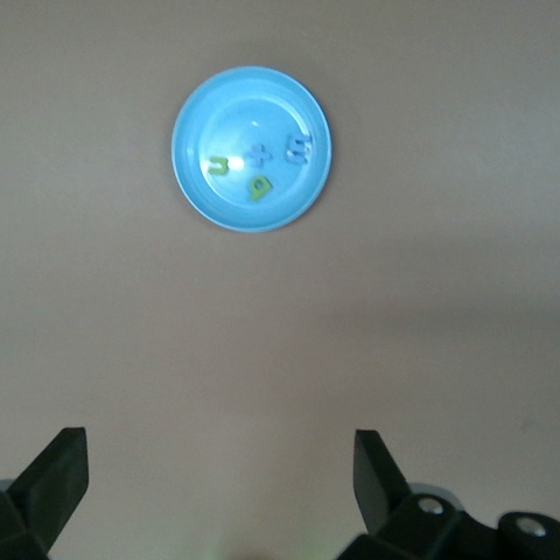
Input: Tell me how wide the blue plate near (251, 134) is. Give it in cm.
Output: My estimate is 19.8 cm.
